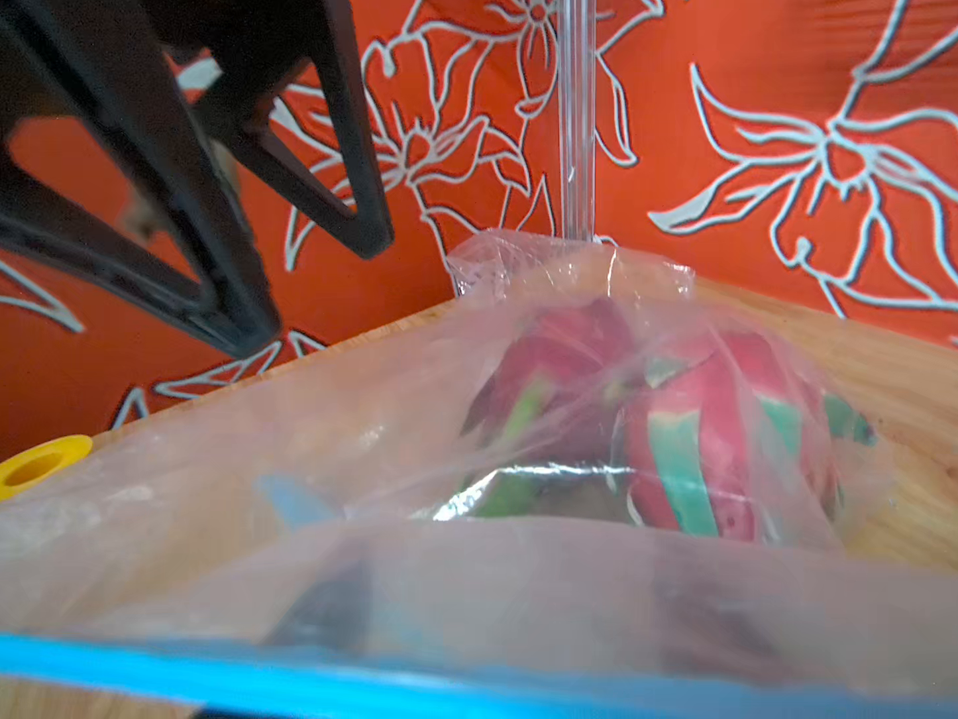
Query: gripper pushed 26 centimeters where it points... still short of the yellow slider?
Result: No
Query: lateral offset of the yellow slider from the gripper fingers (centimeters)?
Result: 32.0 centimeters left
